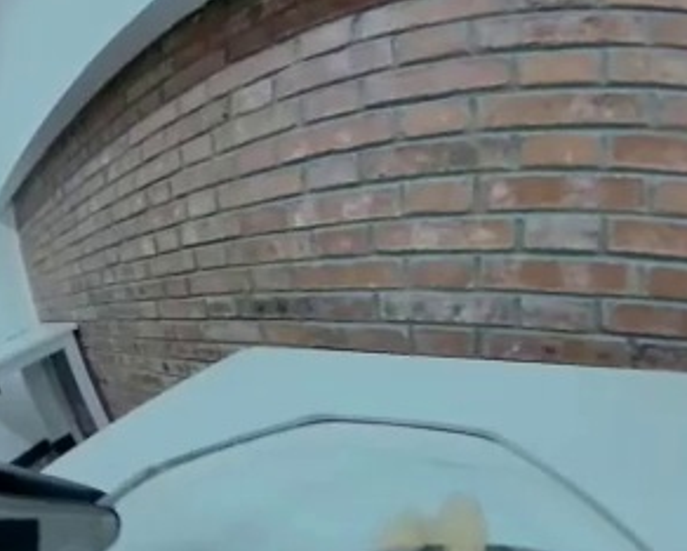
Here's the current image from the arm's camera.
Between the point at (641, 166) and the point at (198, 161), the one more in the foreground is the point at (641, 166).
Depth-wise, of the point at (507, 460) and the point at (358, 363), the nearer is the point at (507, 460).
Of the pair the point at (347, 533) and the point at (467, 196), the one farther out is the point at (467, 196).
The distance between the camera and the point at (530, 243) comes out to 46.4cm.
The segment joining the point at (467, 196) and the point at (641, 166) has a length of 24.7cm.
